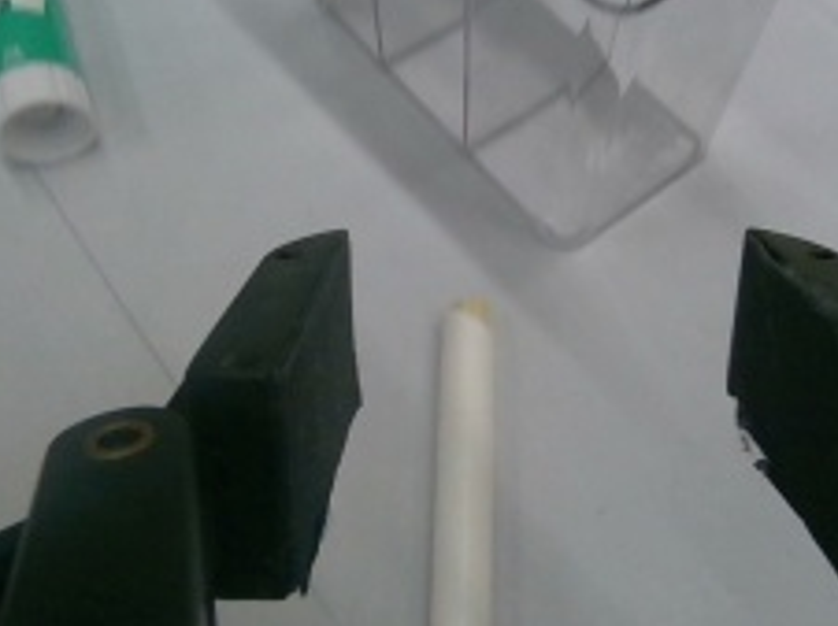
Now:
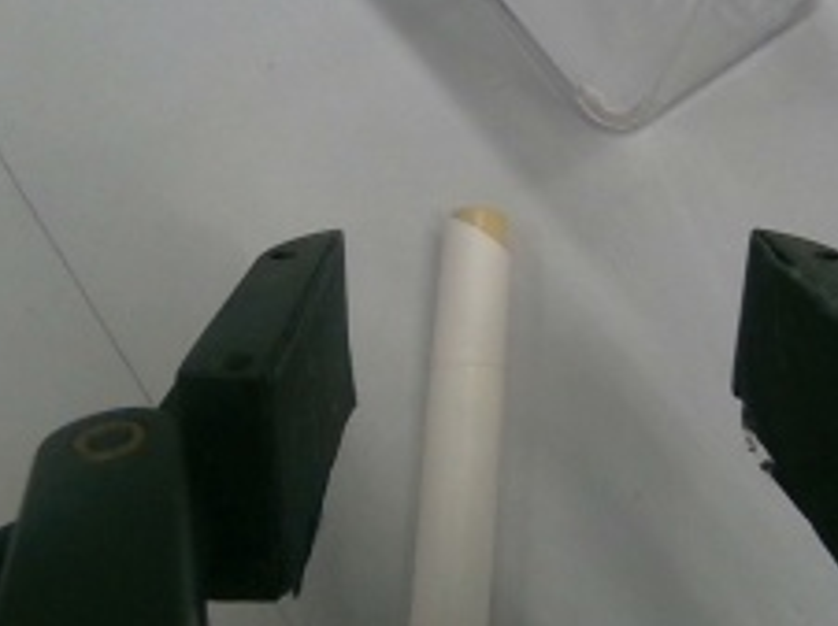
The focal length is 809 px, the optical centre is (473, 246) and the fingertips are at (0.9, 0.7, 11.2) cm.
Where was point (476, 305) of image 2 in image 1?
[470, 368]
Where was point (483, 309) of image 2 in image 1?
[476, 371]
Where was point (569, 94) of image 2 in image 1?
[531, 224]
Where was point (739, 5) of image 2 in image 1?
[645, 154]
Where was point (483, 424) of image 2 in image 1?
[480, 459]
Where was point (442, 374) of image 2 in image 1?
[447, 422]
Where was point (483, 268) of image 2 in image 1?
[474, 342]
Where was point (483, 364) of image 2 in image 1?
[479, 413]
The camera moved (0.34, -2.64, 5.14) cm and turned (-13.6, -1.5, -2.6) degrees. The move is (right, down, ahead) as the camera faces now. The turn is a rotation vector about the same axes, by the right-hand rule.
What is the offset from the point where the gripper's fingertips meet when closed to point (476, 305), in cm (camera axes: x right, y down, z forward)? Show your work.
In image 1: (470, 368)
Lens distortion: small
With the camera's turn undone = (470, 368) rotated by (13.6, 1.5, 2.6) degrees = (490, 175)
Parallax in y = 175 − 305 = -130 px
Pixels from centre = 175 − 246 = -71 px
Depth = (focal length × move down − pixels from centre × move ahead) ÷ parallax = (809 × (-2.64) − (-71) × 5.14) ÷ (-130) = (-2135.76 − (-364.94)) ÷ (-130) = -1770.82 ÷ (-130) = 13.6 cm
Right of the camera = (x − centre x) × depth ÷ focal length = (476 − 473) × 13.6 ÷ 809 = 0.1 cm
Down from the camera = (y − centre y) × depth ÷ focal length = (305 − 246) × 13.6 ÷ 809 = 1.0 cm
Offset = (right, down, depth) − fingertips = (0.1, 1.0, 13.6) − (0.9, 0.7, 11.2) = (-0.8, 0.3, 2.4) cm
Is that point where the fingertips would close? no
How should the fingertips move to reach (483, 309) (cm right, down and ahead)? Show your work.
In image 1: (476, 371)
Lens distortion: small
With the camera's turn undone = (476, 371) rotated by (13.6, 1.5, 2.6) degrees = (496, 178)
Parallax in y = 178 − 309 = -131 px
Pixels from centre = 178 − 246 = -68 px
Depth = (focal length × move down − pixels from centre × move ahead) ÷ parallax = (809 × (-2.64) − (-68) × 5.14) ÷ (-131) = (-2135.76 − (-349.52)) ÷ (-131) = -1786.24 ÷ (-131) = 13.6 cm
Right of the camera = (x − centre x) × depth ÷ focal length = (483 − 473) × 13.6 ÷ 809 = 0.2 cm
Down from the camera = (y − centre y) × depth ÷ focal length = (309 − 246) × 13.6 ÷ 809 = 1.1 cm
Offset = (right, down, depth) − fingertips = (0.2, 1.1, 13.6) − (0.9, 0.7, 11.2) = (-0.7, 0.4, 2.4) cm
Is that point where the fingertips would close? no
